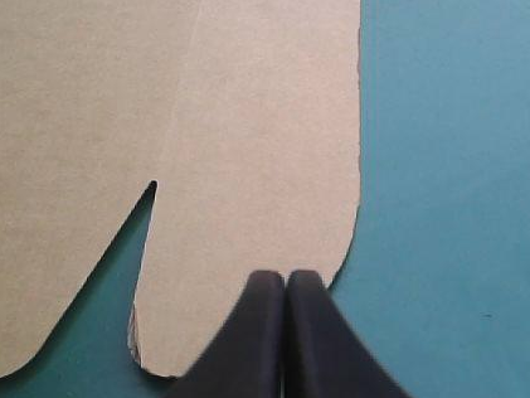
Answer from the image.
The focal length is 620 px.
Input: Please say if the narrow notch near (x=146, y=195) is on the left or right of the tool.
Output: Left, I think.
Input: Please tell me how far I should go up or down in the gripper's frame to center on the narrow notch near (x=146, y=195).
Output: It's 2.0 inches down in the gripper's frame.
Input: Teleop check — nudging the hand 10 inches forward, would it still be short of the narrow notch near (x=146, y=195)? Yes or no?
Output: no
